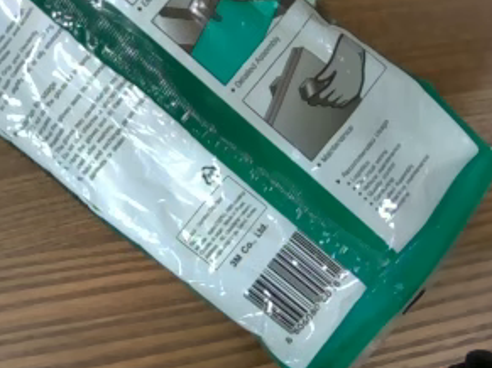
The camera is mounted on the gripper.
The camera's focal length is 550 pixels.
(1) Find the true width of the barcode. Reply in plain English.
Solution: Best guess: 3.5 cm.
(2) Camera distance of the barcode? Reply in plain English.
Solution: The barcode sits about 23.2 cm away.
